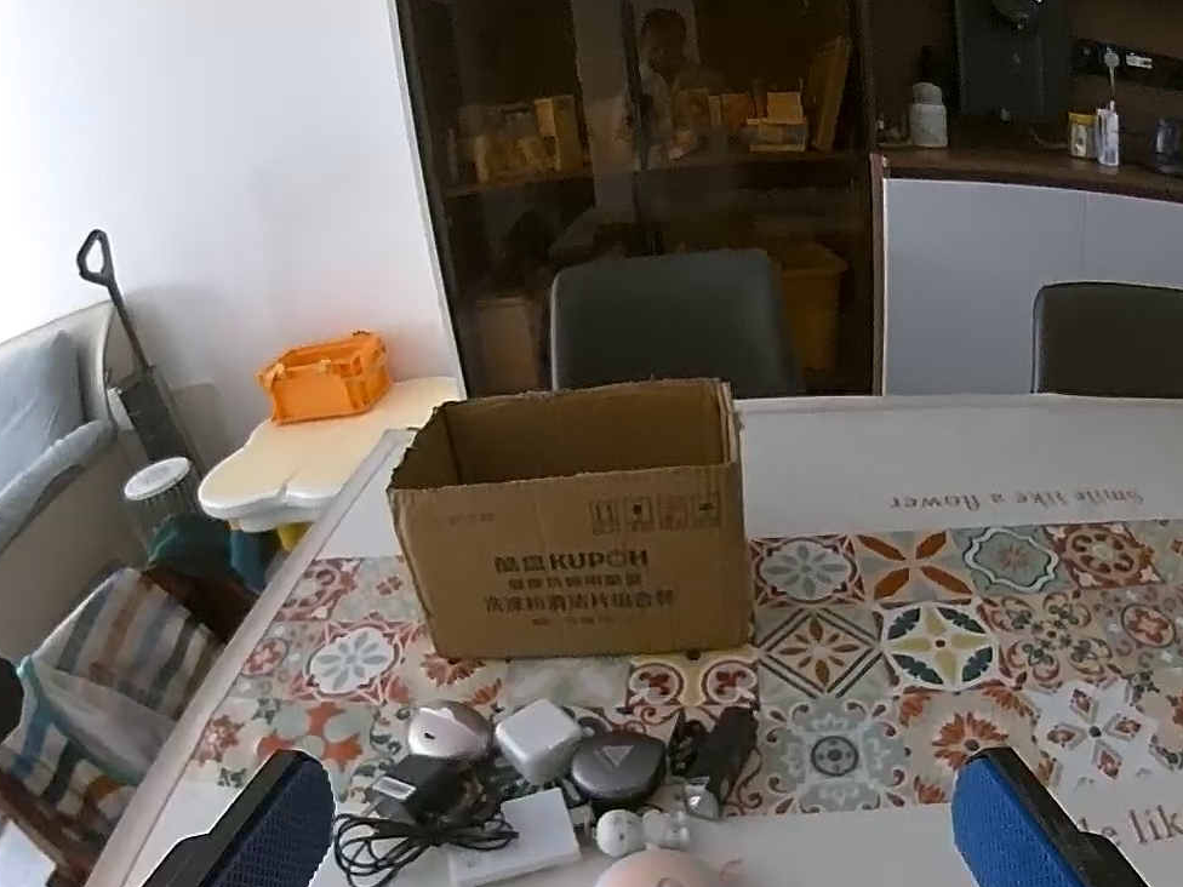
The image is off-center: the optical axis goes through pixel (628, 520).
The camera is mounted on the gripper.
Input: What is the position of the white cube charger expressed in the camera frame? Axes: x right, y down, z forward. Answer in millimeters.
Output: (-65, 120, 448)
